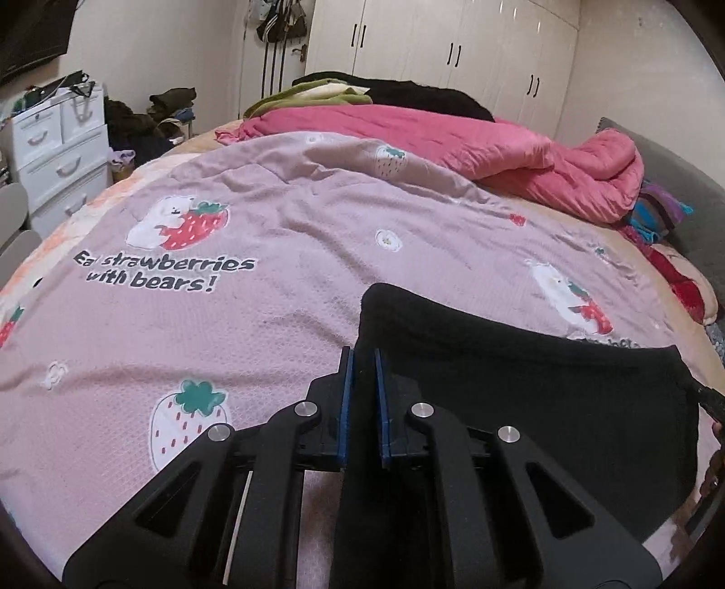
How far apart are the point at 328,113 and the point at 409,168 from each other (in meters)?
0.337

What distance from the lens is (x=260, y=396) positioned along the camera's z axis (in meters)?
0.171

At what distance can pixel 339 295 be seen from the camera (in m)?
0.250

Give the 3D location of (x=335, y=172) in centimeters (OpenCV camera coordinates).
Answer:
(-4.3, -18.8, 42.3)

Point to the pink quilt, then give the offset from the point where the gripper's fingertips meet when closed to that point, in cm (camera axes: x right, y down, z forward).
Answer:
[498, 154], offset (34.2, -37.1, 45.1)

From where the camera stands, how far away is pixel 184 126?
4.557ft

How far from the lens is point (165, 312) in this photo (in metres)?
0.202

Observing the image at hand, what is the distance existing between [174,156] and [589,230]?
111.9cm

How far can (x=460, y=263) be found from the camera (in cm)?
33.5

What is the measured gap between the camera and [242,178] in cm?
38.6

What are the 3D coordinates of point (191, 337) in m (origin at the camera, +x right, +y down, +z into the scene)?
(-0.136, 0.039, 0.191)

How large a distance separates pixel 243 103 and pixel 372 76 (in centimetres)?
151.5

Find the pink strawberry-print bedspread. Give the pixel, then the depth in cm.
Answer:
(271,317), 22.1 cm

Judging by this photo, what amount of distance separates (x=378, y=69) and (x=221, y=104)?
1.709m

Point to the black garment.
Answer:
[520,407]

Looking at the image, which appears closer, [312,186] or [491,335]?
[491,335]

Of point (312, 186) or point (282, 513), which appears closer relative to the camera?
point (282, 513)

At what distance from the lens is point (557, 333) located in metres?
0.273

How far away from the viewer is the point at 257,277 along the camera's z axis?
253 mm

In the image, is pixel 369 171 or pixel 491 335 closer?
pixel 491 335
